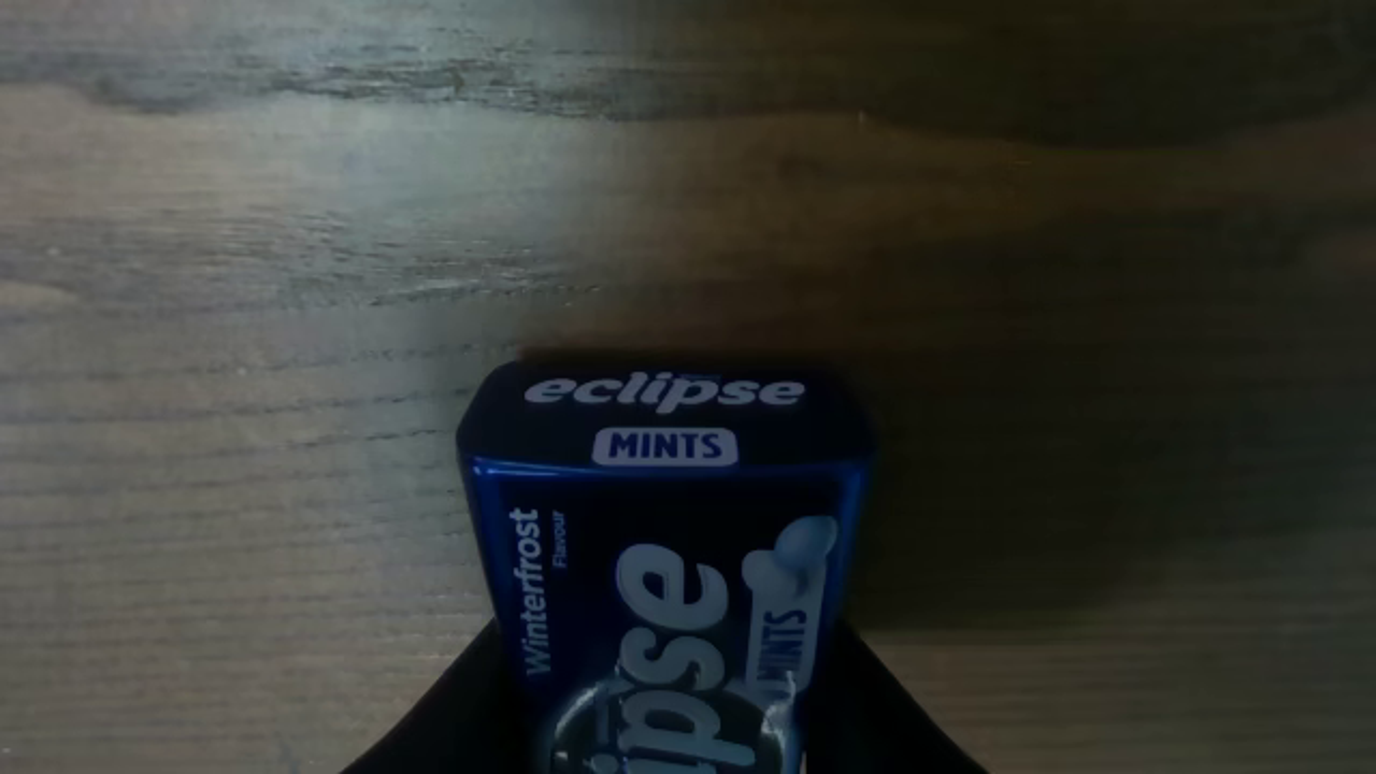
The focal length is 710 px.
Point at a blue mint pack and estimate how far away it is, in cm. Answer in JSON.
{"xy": [667, 476], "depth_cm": 6.2}
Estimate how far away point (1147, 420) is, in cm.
8.7
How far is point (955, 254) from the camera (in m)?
0.077
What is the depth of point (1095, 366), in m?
0.083
